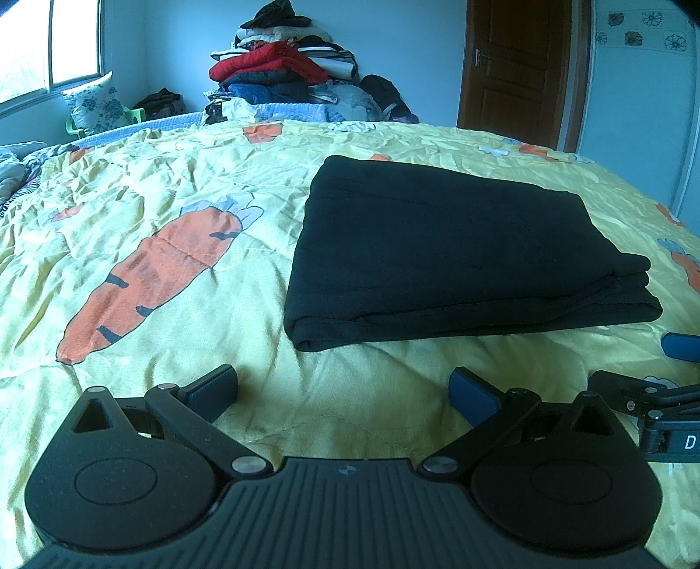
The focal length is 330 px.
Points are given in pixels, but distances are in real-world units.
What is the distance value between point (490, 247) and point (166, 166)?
43.3 centimetres

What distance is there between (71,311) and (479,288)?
0.262 metres

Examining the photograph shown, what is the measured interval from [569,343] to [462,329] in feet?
0.243

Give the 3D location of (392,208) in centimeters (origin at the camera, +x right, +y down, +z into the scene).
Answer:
(3.3, -6.4, 23.4)

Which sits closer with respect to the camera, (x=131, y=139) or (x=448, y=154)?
(x=448, y=154)

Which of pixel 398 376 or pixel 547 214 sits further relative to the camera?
pixel 547 214

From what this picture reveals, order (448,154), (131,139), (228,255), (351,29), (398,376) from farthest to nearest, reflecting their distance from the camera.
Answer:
(351,29) → (131,139) → (448,154) → (228,255) → (398,376)

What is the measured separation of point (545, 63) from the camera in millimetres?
1603

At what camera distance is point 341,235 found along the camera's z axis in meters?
0.203

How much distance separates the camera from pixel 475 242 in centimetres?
20.4

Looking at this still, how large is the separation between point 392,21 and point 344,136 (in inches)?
80.06

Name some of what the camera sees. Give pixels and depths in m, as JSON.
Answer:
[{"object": "yellow carrot-print bedspread", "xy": [153, 210], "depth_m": 0.285}, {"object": "brown door", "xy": [516, 65], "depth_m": 1.689}]

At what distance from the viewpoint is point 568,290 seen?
0.165 meters

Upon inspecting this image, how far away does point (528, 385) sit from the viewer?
0.141 metres

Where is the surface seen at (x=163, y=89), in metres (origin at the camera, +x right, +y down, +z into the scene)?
(-1.526, -1.694, 1.977)

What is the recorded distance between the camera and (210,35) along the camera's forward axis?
1747 mm

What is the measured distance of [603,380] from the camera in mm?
127

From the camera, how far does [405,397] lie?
137 mm
